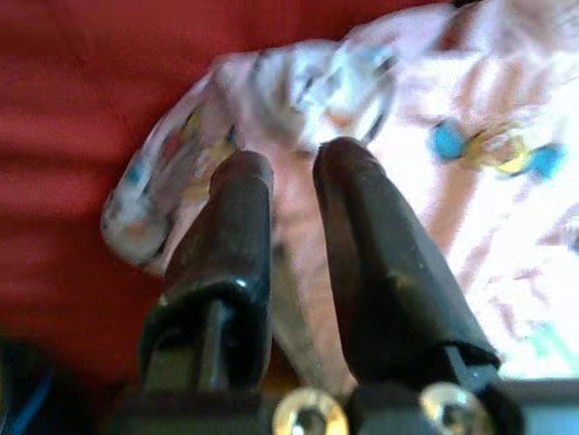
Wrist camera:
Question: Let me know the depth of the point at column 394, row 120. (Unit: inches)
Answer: 14.9

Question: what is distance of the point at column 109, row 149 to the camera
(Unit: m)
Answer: 0.407

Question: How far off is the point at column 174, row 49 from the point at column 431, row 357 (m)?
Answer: 0.385

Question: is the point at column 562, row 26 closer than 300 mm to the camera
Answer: No

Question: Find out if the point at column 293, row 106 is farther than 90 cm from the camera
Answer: No

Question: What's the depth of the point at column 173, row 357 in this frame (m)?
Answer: 0.070

